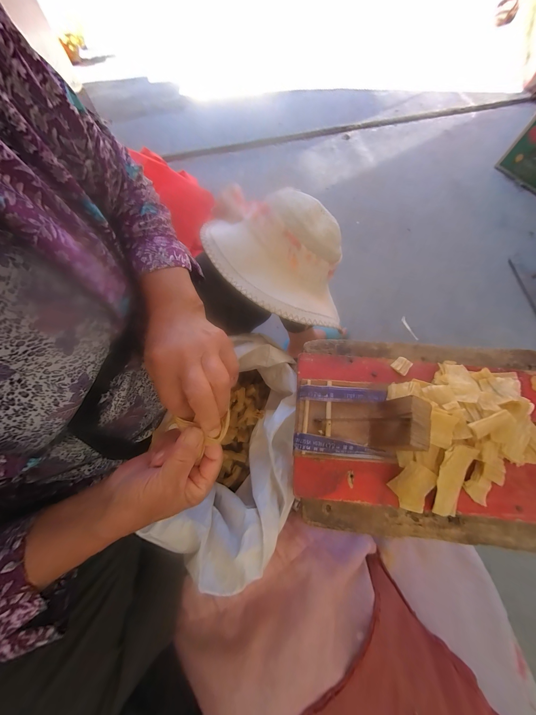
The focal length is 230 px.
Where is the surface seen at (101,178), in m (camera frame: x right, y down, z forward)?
(-0.167, -0.180, 0.232)

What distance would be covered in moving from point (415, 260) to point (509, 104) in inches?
52.27

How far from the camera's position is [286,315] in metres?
0.35

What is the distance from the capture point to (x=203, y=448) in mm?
225

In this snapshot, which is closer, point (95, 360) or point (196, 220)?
point (95, 360)

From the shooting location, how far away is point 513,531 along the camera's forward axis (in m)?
0.25

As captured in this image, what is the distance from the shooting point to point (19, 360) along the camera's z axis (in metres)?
0.19

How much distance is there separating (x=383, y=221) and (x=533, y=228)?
0.61m

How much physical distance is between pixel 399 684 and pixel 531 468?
42.4 centimetres

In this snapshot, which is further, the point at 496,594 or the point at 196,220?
the point at 196,220

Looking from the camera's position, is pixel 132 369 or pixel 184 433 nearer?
pixel 184 433

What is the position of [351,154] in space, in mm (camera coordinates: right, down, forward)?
(431, -1050, 1193)

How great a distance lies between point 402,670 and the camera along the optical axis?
1.262 ft

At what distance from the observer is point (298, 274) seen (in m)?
0.39

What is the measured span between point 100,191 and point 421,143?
1.60 metres

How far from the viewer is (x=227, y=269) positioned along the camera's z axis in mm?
346

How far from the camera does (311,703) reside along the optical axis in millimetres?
330

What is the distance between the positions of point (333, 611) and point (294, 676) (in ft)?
0.32

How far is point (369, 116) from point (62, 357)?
2.00m

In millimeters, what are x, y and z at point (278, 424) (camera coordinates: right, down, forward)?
(16, 104, 357)

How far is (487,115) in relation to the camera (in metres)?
1.26

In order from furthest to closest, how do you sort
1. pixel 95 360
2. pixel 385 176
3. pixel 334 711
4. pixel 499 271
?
pixel 385 176, pixel 499 271, pixel 334 711, pixel 95 360

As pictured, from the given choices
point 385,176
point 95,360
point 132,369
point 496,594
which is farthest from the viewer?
point 385,176
